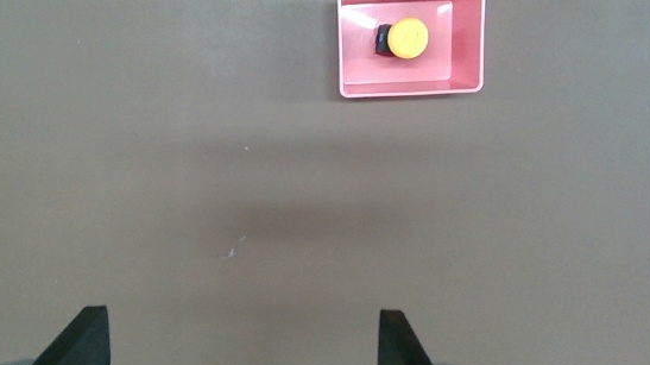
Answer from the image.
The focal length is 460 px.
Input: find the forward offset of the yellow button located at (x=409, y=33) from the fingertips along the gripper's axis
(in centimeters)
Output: Approx. 29.8cm
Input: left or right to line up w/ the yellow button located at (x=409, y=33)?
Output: Right
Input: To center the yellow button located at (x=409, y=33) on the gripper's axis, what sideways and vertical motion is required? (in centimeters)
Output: Right: 14.0cm; up: 14.2cm
